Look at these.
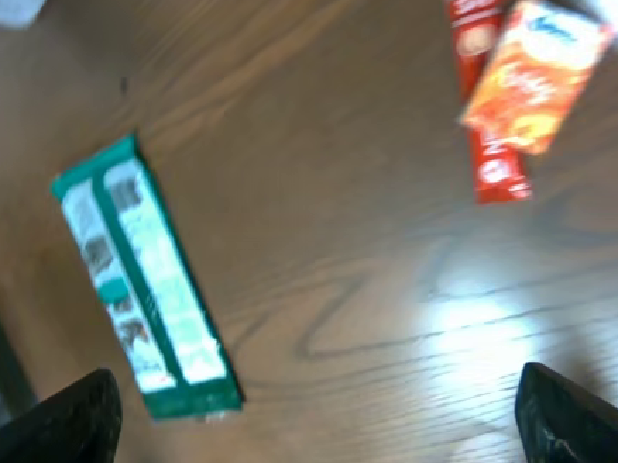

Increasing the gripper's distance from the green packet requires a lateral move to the right.
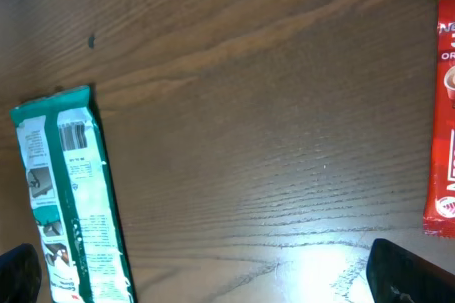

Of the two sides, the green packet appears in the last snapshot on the left.
